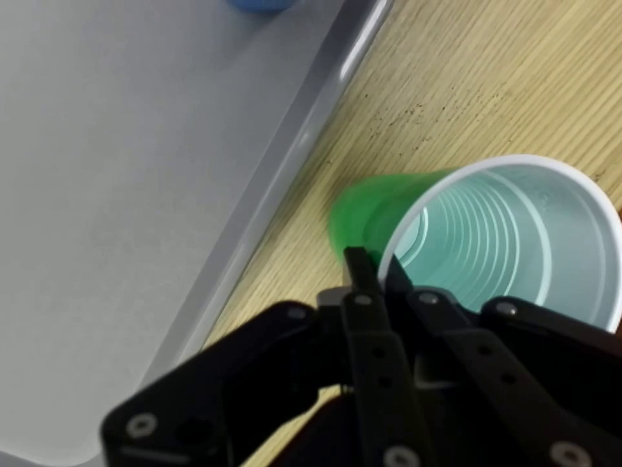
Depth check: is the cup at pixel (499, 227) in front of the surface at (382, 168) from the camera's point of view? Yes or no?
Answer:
Yes
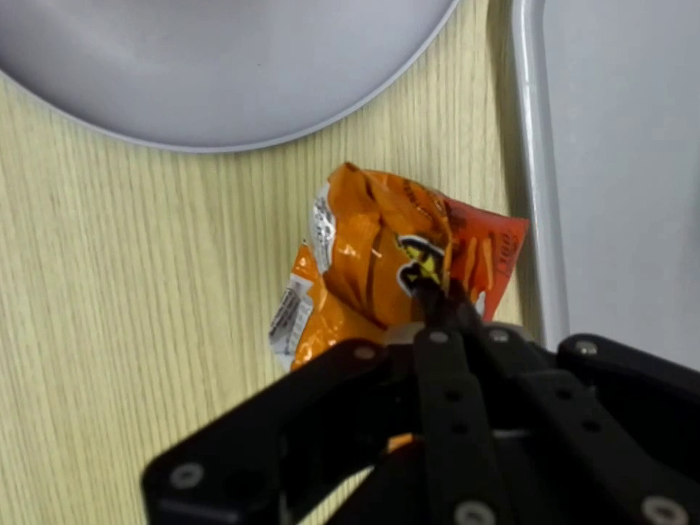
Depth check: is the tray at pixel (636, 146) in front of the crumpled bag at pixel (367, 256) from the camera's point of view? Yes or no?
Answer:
No
